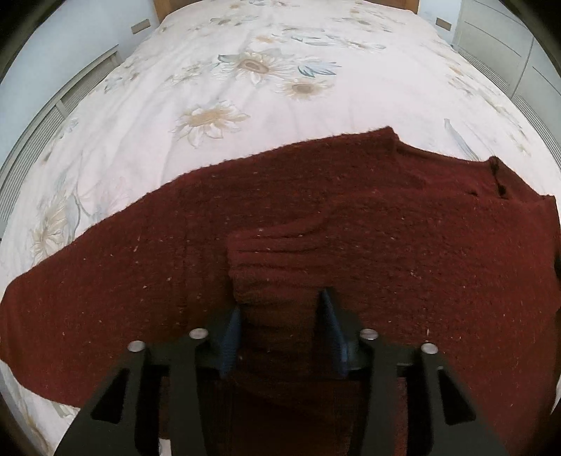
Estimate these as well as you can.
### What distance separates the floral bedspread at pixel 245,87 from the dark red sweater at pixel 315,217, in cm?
20.5

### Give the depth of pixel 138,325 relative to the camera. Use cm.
10.3

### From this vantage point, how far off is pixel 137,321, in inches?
4.1

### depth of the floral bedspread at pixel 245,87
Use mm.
211

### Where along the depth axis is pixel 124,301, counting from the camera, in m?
0.107

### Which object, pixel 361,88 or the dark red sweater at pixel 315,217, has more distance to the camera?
pixel 361,88

